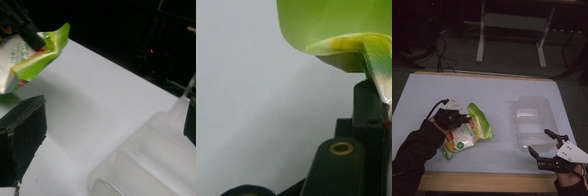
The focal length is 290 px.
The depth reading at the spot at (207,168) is 22.8 centimetres.
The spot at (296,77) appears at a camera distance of 25.8 centimetres.
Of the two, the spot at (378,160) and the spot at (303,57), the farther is the spot at (303,57).
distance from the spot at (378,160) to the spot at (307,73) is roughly 19.9 centimetres
